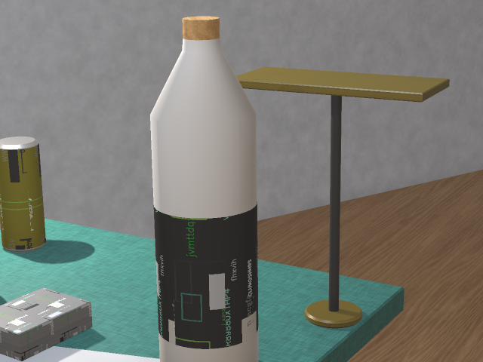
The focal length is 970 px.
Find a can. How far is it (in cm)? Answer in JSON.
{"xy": [21, 195], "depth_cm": 115.2}
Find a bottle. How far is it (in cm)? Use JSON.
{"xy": [205, 206], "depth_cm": 77.9}
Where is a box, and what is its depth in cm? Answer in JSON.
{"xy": [41, 322], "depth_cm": 90.1}
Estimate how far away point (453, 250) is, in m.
3.515
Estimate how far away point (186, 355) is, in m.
0.819
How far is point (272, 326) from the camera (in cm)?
95.5
